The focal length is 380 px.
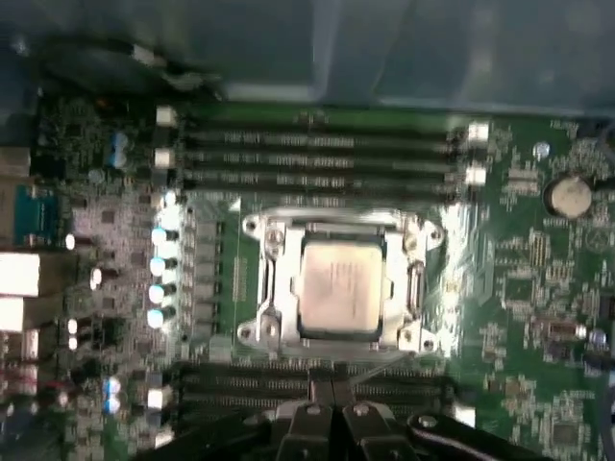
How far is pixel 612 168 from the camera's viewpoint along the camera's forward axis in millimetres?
192

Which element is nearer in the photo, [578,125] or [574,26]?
[574,26]

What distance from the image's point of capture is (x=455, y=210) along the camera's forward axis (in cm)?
19.5

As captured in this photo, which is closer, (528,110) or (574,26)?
(574,26)

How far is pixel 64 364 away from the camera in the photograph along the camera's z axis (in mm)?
196

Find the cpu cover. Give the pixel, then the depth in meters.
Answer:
(277, 289), 0.190 meters

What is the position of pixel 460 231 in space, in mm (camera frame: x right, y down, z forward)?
(80, -1, 195)

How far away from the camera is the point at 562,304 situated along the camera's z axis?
0.196m

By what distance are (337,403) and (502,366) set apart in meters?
0.121

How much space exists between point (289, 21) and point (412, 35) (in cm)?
4.1

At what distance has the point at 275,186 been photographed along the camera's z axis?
19.4 centimetres

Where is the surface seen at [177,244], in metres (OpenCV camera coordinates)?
(-0.066, 0.005, 0.195)

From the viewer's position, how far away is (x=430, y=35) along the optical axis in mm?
124

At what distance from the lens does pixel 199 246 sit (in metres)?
0.189

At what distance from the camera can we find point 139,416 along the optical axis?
19.7 cm

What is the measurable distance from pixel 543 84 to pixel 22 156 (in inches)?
9.04

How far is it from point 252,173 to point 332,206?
44mm
